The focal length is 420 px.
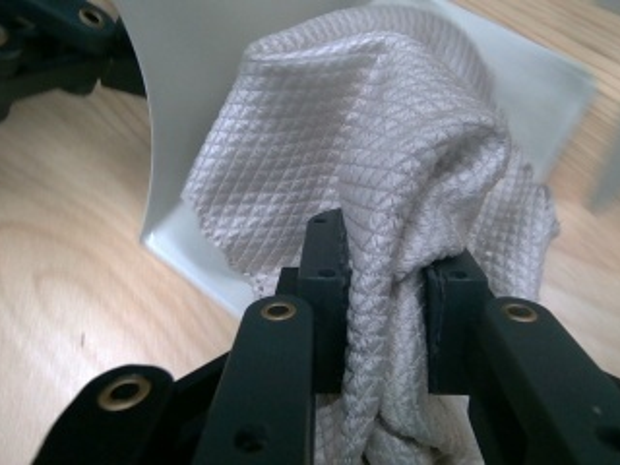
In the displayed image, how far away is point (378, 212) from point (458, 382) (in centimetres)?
3.7

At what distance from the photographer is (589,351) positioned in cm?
10.8

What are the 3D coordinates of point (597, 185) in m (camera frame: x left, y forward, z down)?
(-0.090, 0.125, -0.015)

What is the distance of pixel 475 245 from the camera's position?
0.316 feet

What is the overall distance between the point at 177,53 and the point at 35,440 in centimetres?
10.2

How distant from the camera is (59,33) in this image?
9.0cm

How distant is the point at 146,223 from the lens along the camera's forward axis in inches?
4.96

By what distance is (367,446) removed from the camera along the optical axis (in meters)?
0.085

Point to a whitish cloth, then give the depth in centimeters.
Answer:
(386, 183), 8.1 centimeters

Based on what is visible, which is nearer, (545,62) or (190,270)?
(190,270)

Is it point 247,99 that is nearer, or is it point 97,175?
point 247,99

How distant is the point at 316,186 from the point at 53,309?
0.268 feet

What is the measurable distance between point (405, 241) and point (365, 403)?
0.108 ft

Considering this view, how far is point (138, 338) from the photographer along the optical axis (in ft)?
0.381

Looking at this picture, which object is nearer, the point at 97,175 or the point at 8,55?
the point at 8,55

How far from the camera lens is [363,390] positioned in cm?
8.1

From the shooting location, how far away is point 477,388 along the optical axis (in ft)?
0.241

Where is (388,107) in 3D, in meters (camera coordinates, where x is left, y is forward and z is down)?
(-0.017, 0.089, -0.027)
